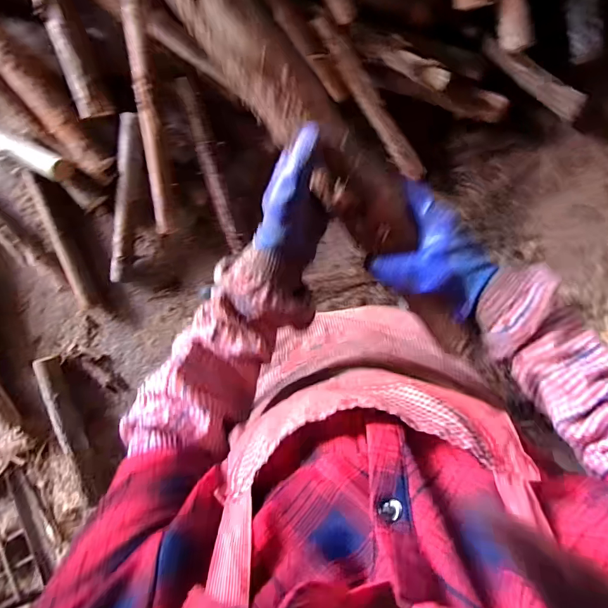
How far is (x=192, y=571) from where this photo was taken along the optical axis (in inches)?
8.19

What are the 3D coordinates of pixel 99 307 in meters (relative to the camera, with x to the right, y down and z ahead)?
(-0.699, 0.012, 1.388)

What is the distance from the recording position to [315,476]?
252 millimetres

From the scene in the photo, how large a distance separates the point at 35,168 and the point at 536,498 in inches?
55.06

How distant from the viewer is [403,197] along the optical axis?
1.344 feet

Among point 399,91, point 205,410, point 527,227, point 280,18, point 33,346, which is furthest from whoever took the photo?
point 33,346

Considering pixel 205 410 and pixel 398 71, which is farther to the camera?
pixel 398 71

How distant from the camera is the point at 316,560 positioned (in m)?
0.209

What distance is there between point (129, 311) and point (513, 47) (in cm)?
142.6

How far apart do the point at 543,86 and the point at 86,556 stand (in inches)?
57.63

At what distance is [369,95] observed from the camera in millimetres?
1174

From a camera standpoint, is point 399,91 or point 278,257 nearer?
point 278,257

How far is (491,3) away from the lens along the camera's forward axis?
1.100 meters

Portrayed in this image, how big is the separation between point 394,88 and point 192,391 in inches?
44.46

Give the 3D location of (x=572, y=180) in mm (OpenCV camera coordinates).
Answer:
(838, -384, 1284)

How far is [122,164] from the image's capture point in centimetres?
118.1

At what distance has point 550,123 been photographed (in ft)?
4.020

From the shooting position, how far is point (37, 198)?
131.8cm

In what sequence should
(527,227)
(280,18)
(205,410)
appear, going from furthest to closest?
(527,227) → (280,18) → (205,410)

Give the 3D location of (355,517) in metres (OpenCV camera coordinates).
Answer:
(0.028, 0.118, 0.225)

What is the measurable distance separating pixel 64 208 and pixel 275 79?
4.007 ft

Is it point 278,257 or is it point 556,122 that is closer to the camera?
point 278,257

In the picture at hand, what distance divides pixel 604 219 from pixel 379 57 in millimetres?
862
